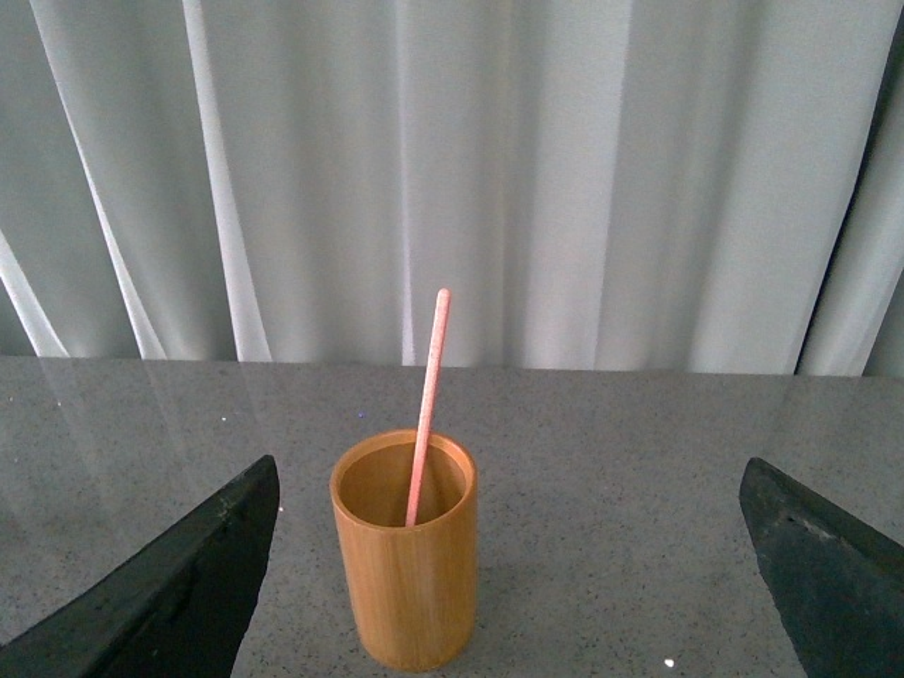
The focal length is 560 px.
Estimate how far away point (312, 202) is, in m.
0.586
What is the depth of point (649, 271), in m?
0.594
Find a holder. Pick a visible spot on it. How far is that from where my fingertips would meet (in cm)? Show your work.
Where the fingertips would meet: pixel (496, 472), depth ≈ 10.0 cm
Holder: pixel (404, 565), depth ≈ 29.5 cm
Ahead = object depth − fingertip depth = 29.5 − 10.0 = 19.5 cm
Right of the fingertips ≈ -3.3 cm
Down from the fingertips ≈ 9.3 cm
Total distance = √(ahead² + right² + down²) = √(19.5² + (-3.3)² + 9.3²) = 21.9 cm
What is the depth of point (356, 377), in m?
0.647
